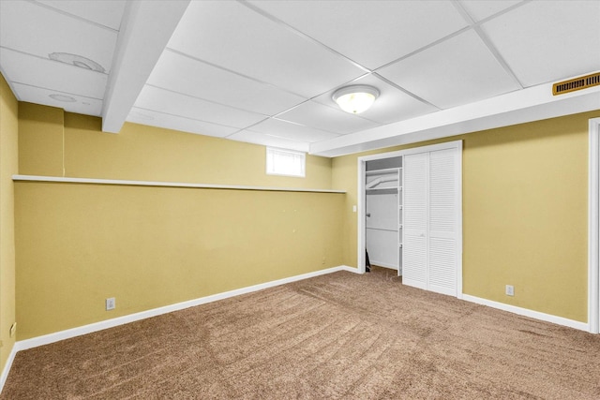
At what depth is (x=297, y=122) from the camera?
3.62 m

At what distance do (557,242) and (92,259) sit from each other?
5.14 metres

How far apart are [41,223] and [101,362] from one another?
4.77ft

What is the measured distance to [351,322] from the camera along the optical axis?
312cm

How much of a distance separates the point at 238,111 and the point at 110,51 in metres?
1.41

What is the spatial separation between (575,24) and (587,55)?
1.83ft

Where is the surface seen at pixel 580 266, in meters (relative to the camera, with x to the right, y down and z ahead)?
(3.03, 0.72, 2.92)

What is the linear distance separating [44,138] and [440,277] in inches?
208

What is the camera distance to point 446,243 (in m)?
4.02

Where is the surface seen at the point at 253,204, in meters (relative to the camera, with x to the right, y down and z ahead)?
(-0.73, 0.07, 4.23)

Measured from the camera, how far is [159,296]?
331 cm

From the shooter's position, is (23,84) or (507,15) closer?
(507,15)

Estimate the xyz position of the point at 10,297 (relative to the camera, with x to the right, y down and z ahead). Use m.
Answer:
(-2.53, 0.85, 2.37)

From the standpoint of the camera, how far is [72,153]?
3.07 meters

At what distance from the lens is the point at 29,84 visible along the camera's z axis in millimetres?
2352

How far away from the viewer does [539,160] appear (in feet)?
10.5

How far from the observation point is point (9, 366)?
2.22 m

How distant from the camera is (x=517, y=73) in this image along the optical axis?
2.30 meters

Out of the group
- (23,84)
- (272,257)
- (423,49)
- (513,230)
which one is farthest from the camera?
(272,257)

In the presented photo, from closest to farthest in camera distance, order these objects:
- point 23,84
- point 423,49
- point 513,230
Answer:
point 423,49
point 23,84
point 513,230

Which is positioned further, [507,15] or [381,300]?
[381,300]

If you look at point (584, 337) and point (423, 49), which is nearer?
point (423, 49)

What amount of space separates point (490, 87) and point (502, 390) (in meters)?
2.56
